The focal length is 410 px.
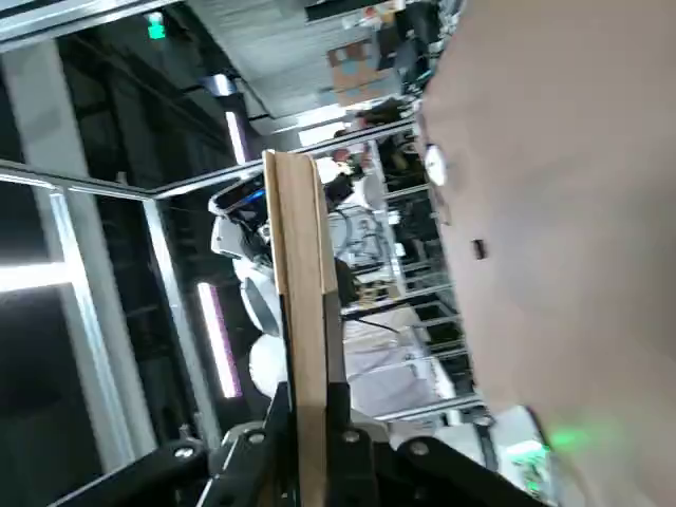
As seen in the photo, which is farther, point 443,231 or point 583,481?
point 443,231

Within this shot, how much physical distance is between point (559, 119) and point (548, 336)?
42.7cm

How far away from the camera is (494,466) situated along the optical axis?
996mm

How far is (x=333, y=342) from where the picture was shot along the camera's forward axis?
143 millimetres

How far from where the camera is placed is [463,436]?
1.028 meters

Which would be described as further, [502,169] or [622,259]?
[502,169]

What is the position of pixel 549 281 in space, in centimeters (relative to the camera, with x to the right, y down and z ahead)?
(37.9, 4.7, 73.3)

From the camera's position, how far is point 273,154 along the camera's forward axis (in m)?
0.136

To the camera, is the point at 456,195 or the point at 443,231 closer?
the point at 456,195

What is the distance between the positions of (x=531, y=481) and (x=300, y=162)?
1102 millimetres

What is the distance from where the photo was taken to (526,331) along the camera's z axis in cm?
91.7

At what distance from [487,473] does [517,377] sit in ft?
3.636

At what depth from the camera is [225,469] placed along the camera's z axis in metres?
0.094

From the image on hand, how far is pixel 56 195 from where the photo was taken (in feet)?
3.951

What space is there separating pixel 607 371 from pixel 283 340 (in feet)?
2.103

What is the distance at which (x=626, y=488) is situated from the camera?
631 mm

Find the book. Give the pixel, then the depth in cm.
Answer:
(302, 306), 13.4 cm

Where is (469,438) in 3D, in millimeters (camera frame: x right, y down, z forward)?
(327, 461, 1020)
